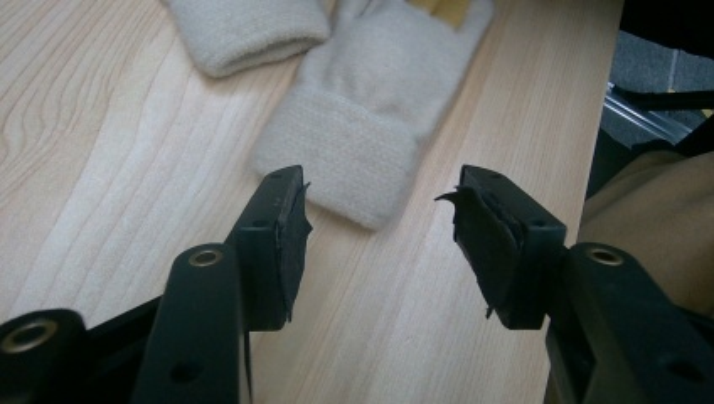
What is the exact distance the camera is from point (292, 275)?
90 mm

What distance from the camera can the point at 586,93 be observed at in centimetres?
24.5

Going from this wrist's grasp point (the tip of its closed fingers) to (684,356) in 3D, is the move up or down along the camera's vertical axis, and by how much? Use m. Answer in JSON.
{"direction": "down", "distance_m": 0.019}

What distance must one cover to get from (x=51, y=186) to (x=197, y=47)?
0.313 feet

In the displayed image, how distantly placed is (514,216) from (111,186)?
17.2 cm

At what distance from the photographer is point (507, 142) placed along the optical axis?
0.220 m

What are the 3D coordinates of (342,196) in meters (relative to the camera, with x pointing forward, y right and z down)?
(0.172, -0.007, -0.003)

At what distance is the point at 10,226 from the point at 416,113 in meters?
0.192

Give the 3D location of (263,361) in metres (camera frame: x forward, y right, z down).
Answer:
(0.158, -0.041, 0.069)

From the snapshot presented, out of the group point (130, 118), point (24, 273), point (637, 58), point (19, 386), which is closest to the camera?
point (19, 386)

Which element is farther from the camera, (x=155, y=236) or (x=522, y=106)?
(x=522, y=106)

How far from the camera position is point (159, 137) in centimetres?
18.0

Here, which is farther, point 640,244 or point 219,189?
point 640,244

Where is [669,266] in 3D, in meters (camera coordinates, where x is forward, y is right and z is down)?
(0.221, 0.190, 0.039)

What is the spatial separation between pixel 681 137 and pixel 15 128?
1427mm

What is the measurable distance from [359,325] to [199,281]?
0.115 metres

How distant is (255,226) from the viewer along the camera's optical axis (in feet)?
0.260

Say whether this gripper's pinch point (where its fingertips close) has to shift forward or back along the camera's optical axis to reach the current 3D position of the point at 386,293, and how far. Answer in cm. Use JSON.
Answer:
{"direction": "forward", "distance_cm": 6.6}

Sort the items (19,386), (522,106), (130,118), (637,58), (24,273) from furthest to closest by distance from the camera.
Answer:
(637,58), (522,106), (130,118), (24,273), (19,386)

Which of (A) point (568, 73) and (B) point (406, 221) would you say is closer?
(B) point (406, 221)

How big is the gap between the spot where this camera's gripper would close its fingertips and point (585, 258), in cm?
5.4

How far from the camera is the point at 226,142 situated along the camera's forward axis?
186 millimetres

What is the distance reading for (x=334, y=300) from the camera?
0.565 feet

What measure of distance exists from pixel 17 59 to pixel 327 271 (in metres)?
0.183

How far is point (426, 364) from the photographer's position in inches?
6.75

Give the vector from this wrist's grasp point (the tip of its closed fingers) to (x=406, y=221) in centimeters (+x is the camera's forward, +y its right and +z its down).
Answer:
(8.0, 1.6, 0.8)

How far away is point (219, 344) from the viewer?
0.055 metres
